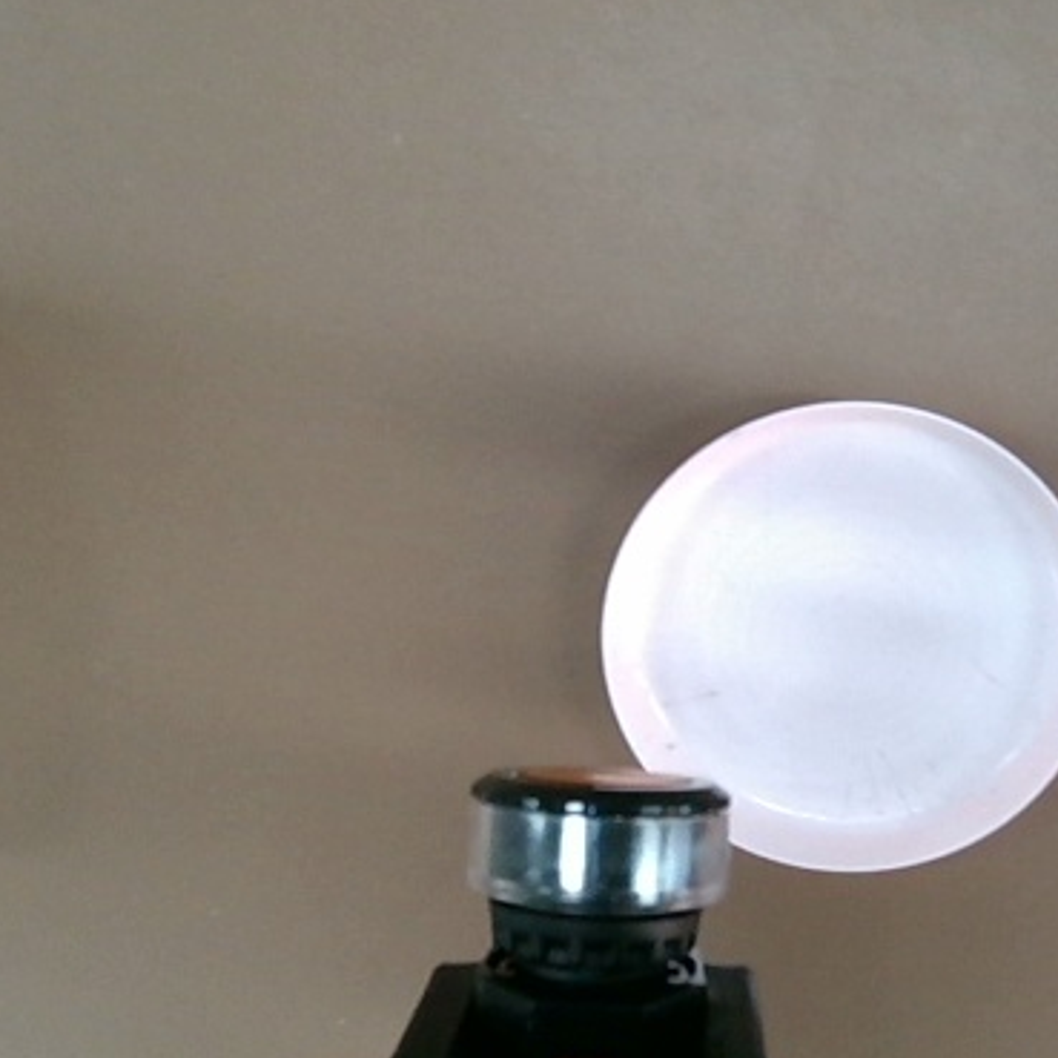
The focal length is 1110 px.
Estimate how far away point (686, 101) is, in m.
0.38
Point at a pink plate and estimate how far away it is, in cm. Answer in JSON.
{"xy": [852, 635], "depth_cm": 42.4}
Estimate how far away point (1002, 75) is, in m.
0.37
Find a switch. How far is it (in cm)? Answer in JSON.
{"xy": [597, 930], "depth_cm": 13.7}
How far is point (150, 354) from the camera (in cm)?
43.7
